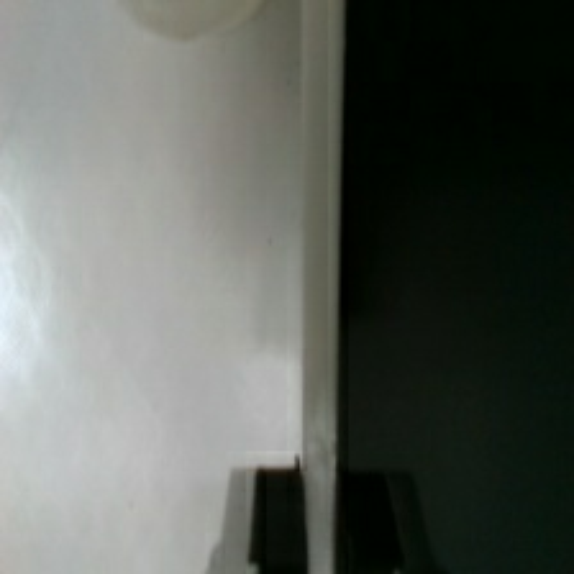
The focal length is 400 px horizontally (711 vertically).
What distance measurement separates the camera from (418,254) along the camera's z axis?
114mm

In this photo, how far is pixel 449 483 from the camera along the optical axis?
0.127 metres

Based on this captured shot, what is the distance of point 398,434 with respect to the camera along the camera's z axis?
12.5 centimetres
